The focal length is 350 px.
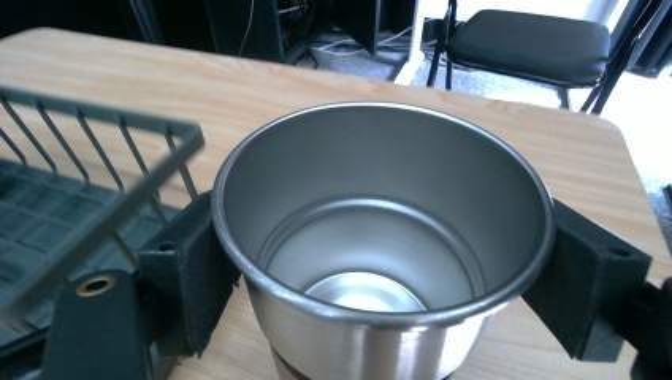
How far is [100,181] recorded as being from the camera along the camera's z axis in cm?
28.1

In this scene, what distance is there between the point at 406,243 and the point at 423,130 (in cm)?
4.7

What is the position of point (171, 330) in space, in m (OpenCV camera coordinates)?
(-0.033, 0.029, 0.069)

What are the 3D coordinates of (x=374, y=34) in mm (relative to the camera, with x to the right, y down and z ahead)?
(177, -699, 1541)

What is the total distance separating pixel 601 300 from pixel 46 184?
0.921 feet

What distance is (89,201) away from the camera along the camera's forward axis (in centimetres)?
20.6

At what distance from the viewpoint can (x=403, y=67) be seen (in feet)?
5.545

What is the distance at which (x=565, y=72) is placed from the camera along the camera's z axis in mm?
796

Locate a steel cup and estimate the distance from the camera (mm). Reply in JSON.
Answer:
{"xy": [381, 230], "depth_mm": 136}

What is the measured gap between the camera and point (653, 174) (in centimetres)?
121.9

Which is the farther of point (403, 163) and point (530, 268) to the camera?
point (403, 163)

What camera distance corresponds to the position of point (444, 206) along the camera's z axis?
11.8 centimetres

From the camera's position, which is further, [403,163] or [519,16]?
[519,16]

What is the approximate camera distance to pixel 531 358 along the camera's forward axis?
174mm

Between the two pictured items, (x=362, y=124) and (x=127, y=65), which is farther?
(x=127, y=65)

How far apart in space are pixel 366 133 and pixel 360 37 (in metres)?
1.747

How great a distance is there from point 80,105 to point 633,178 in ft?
1.230

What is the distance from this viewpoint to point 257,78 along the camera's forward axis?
40.6 centimetres
